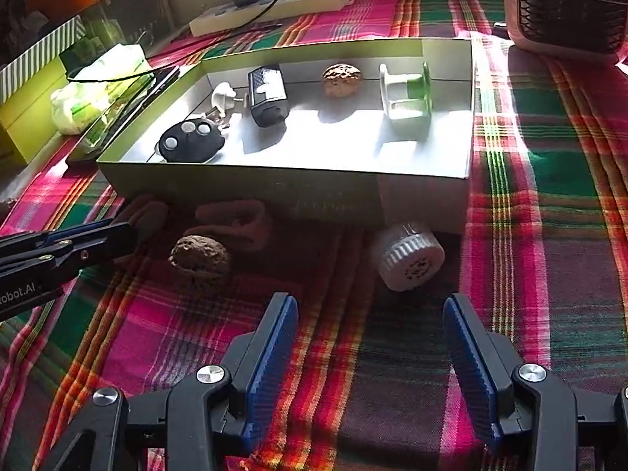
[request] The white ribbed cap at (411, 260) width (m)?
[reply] 0.026
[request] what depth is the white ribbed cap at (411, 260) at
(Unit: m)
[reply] 0.143
